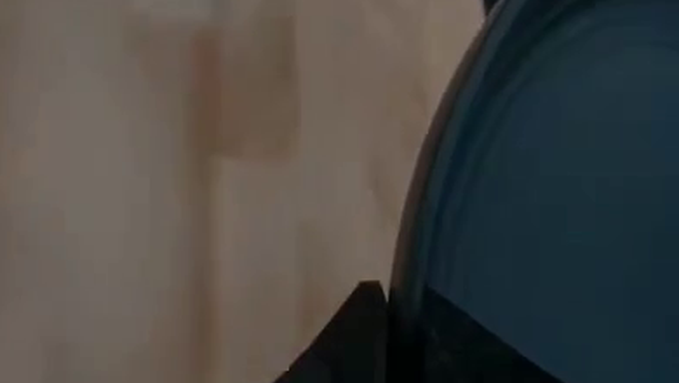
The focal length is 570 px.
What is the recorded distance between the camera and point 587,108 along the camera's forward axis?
14.2 centimetres

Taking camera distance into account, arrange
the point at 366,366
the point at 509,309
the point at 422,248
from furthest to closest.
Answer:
the point at 509,309 → the point at 422,248 → the point at 366,366

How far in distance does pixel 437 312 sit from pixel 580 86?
82 millimetres

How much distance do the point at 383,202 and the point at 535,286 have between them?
0.198 m

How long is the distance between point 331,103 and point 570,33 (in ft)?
0.679

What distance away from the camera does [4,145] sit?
254mm

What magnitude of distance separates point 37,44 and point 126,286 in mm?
123

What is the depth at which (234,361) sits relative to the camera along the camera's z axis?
269 millimetres

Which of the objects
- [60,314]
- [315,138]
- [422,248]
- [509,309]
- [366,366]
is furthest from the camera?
[315,138]

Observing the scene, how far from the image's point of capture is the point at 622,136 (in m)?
0.146

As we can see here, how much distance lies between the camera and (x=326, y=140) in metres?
0.326

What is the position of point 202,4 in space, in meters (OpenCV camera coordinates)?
(-0.075, -0.103, 0.317)

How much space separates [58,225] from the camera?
0.253 meters

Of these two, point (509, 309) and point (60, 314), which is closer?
point (509, 309)

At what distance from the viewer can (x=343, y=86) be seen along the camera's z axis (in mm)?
343

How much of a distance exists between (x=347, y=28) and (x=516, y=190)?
0.814ft

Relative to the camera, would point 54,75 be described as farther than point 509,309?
Yes

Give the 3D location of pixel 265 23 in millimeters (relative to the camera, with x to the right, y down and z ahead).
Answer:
(-43, -97, 331)

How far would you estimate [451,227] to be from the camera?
0.413ft

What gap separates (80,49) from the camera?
281 mm

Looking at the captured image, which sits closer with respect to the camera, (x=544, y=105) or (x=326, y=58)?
(x=544, y=105)

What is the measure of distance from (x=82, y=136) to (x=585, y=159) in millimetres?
224

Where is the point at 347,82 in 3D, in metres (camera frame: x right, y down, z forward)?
(0.005, -0.065, 0.345)
